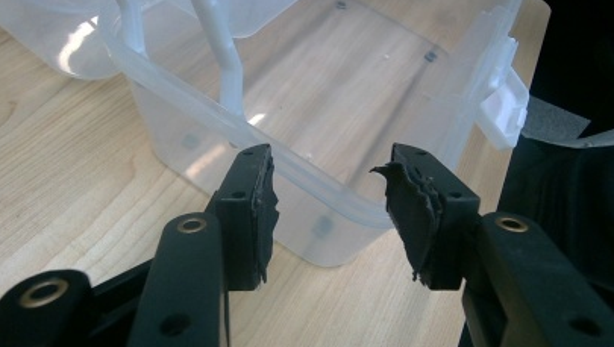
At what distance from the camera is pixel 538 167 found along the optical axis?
1.177 ft

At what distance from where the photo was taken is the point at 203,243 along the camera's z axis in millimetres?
69

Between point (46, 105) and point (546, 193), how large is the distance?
17.34 inches

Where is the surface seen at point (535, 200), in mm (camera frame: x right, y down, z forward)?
(224, 27, 319)

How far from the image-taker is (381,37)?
1.213ft

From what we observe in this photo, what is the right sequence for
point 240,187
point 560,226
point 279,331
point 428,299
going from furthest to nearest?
point 560,226 > point 428,299 > point 279,331 > point 240,187

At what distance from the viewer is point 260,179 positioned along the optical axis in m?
0.09

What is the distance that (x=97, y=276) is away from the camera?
0.19 metres

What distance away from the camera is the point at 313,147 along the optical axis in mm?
271

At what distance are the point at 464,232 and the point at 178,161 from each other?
19.1 cm

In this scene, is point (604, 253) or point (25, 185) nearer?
point (25, 185)

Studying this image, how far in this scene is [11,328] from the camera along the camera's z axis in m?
0.05

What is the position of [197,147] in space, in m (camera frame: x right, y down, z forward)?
(-0.063, -0.015, 0.191)

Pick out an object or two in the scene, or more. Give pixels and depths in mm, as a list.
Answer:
- latch [507,103]: 248 mm
- box [305,146]: 270 mm

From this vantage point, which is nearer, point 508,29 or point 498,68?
point 498,68

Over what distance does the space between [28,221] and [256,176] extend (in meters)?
0.19

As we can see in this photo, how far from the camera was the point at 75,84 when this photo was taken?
256mm

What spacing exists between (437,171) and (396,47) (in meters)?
0.31
